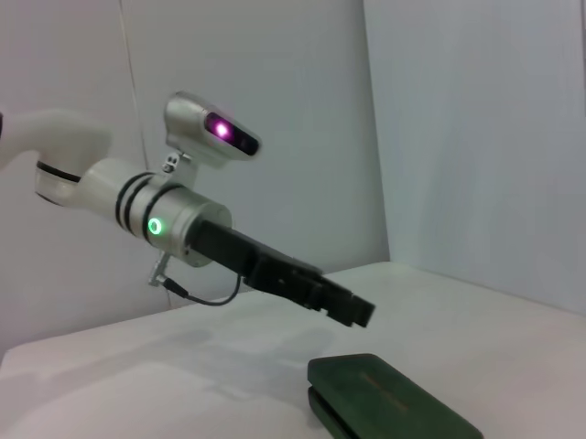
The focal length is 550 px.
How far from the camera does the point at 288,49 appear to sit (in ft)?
2.892

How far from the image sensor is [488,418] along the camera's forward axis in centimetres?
44.8

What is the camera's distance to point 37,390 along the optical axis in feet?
1.963

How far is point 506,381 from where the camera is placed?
506mm

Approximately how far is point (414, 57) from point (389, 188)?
23.3 centimetres

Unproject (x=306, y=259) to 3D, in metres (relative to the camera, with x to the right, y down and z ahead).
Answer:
(0.012, 0.066, 0.955)

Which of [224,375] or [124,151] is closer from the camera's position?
[224,375]

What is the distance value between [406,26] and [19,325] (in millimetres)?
690

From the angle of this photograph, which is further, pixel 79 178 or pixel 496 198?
pixel 496 198

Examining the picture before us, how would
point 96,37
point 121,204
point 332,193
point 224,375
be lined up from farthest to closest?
point 332,193
point 96,37
point 224,375
point 121,204

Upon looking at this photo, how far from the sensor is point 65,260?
78.8cm

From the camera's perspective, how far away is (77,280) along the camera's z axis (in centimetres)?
79.8

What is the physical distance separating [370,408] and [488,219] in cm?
39.4

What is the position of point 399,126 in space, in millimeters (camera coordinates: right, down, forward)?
(159, -150, 878)

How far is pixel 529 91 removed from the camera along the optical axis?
0.625 metres

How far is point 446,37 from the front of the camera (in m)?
0.734

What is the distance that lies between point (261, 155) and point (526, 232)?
0.415 meters

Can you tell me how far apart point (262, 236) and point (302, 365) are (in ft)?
1.152

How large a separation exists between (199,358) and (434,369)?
0.266 meters

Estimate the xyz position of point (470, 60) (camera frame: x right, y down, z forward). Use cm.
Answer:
(21.5, -20.2, 70.3)

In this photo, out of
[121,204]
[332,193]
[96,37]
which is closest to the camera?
[121,204]

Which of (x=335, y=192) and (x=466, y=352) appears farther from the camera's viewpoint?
(x=335, y=192)

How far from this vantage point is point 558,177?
0.611 meters
